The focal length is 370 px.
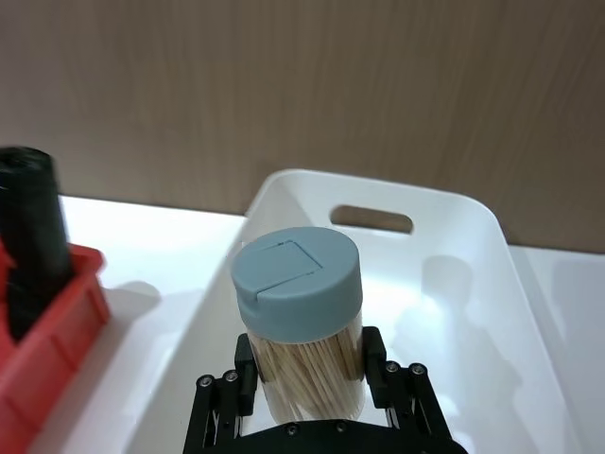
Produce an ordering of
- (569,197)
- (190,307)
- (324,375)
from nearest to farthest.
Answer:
1. (324,375)
2. (190,307)
3. (569,197)

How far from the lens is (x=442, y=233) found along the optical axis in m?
0.346

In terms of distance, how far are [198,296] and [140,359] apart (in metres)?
0.080

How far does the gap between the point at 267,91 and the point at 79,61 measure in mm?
198

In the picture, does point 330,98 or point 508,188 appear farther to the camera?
point 508,188

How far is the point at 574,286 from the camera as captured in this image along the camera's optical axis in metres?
0.413

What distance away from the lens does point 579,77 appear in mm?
337

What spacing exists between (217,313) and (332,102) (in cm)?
24.5

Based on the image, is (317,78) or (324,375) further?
(317,78)

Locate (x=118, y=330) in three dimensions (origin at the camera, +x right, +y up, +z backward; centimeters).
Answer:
(-16.6, -9.4, -33.6)

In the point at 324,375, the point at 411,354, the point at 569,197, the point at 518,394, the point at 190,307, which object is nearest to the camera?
the point at 324,375

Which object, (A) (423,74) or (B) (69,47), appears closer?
(A) (423,74)

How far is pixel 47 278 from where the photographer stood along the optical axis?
0.273 m

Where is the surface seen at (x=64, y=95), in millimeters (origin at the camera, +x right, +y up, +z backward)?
(-260, 146, -406)

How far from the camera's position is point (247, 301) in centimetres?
12.2

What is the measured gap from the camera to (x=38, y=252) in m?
0.259

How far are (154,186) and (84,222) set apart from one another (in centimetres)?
9.5

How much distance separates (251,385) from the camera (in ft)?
0.457

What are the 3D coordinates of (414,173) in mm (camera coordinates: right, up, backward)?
(128, 61, -417)

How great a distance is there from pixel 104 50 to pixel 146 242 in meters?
0.206

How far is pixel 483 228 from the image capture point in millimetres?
311

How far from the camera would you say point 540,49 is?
0.326 meters

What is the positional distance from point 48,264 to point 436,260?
0.329 meters
